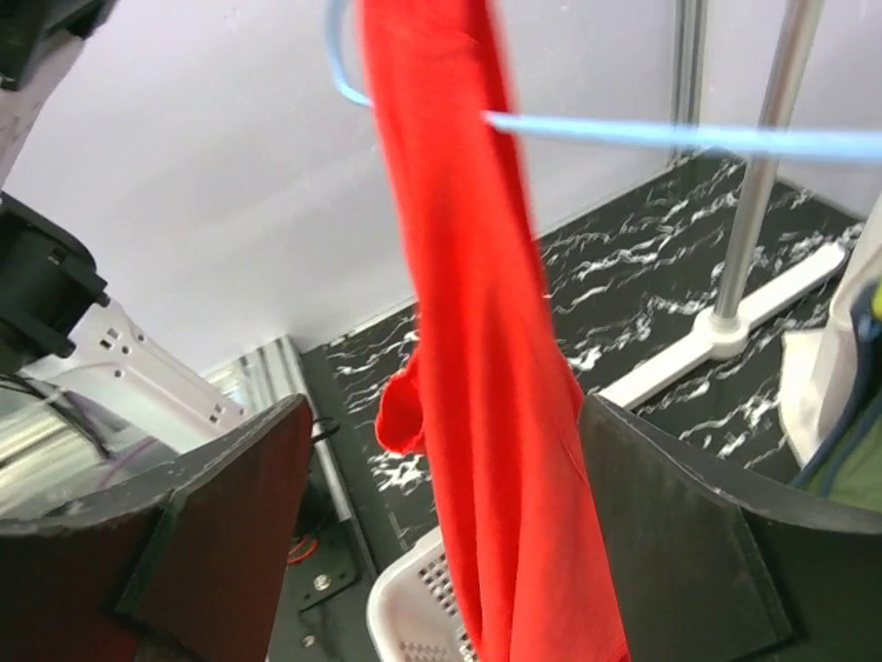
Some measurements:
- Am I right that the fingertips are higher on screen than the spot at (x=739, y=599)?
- Yes.
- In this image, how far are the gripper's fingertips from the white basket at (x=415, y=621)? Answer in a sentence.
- The gap between the jaw tips and the white basket is about 369 millimetres.
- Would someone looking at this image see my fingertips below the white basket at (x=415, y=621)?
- No.
